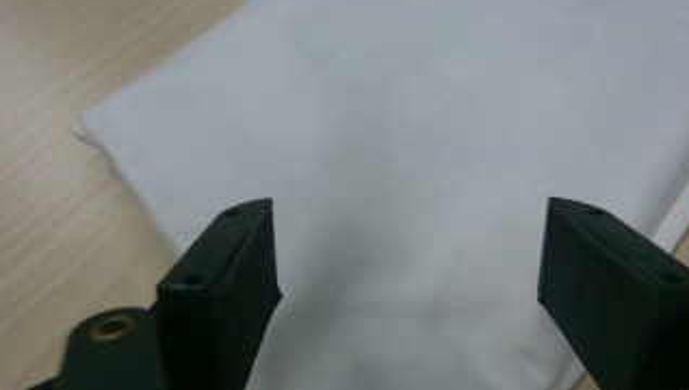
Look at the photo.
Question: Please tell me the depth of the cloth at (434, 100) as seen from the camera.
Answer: 16.5 centimetres

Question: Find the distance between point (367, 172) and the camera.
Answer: 15.4 centimetres

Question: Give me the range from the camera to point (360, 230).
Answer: 14.2 centimetres

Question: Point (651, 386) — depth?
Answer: 6.6 centimetres

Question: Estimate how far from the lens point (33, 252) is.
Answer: 16.4 centimetres

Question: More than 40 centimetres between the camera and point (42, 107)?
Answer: no

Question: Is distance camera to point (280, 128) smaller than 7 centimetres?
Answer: no

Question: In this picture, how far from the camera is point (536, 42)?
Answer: 17.4 centimetres

